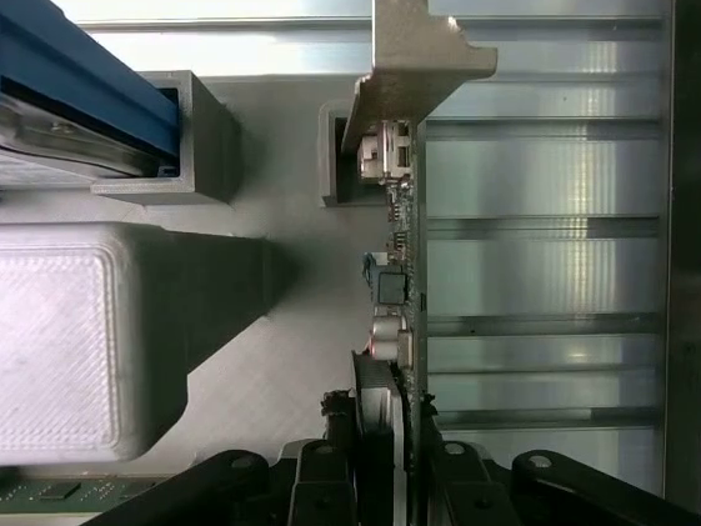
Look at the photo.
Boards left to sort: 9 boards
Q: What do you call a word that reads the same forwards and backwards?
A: A palindrome
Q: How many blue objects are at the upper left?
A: There is one blue object.
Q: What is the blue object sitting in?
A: The blue object is sitting in a grey holder.
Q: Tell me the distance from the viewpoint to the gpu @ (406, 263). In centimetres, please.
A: 13
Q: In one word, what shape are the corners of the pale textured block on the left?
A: Rounded
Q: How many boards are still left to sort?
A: 9 boards
